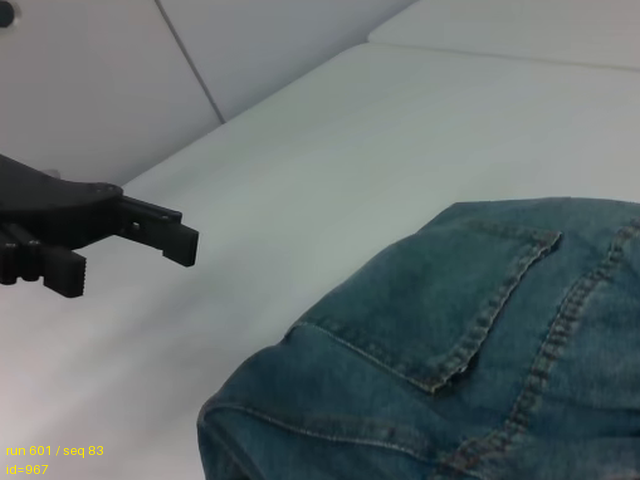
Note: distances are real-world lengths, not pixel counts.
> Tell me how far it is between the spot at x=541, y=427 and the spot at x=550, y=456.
~1.4 cm
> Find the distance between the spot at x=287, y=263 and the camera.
~55.3 cm
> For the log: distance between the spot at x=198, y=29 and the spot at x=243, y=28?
~5.4 cm
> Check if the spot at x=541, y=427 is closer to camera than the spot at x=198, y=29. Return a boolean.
true
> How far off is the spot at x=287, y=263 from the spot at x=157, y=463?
~17.5 cm
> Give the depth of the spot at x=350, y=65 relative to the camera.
~87.5 cm
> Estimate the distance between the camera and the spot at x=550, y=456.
~30.3 cm
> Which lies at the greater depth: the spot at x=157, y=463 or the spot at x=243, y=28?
the spot at x=243, y=28
